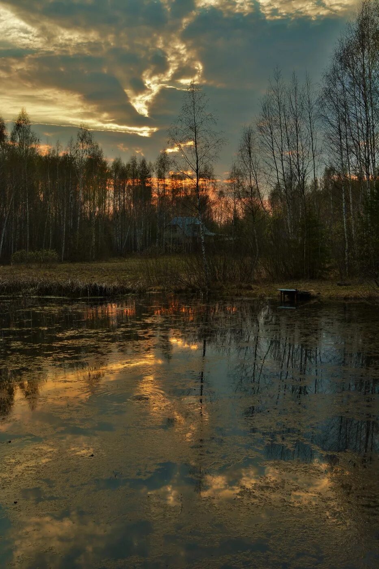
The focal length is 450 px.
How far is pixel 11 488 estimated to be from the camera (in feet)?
12.1

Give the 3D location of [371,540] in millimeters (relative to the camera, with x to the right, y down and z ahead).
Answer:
(1181, 1663, 2924)

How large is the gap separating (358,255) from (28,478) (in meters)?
12.9

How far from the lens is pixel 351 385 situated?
627 cm

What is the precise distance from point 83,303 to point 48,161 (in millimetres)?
31949

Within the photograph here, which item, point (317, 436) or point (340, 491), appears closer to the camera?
point (340, 491)

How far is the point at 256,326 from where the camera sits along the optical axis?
11148 mm

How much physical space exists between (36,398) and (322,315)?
28.6 ft

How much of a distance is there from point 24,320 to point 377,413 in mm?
9799

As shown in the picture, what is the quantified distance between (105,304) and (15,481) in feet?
39.5

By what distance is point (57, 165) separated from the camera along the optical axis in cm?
4216

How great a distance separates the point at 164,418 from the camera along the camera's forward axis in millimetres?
5105

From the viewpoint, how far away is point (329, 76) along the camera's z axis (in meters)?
21.5

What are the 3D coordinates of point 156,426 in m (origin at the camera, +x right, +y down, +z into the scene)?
(-0.36, 1.54, 4.86)

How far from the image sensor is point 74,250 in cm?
3734

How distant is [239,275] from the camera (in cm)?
2016

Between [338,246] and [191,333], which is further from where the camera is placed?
[338,246]

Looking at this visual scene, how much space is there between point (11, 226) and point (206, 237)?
983 inches

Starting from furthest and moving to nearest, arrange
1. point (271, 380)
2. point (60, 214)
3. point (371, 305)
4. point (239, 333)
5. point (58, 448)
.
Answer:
point (60, 214), point (371, 305), point (239, 333), point (271, 380), point (58, 448)

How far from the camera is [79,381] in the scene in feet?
21.7

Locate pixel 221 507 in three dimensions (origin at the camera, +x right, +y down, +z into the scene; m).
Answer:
(0.23, 1.65, 3.33)

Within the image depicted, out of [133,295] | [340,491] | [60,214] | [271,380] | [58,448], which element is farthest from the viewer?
[60,214]

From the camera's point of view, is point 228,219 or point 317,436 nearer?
point 317,436
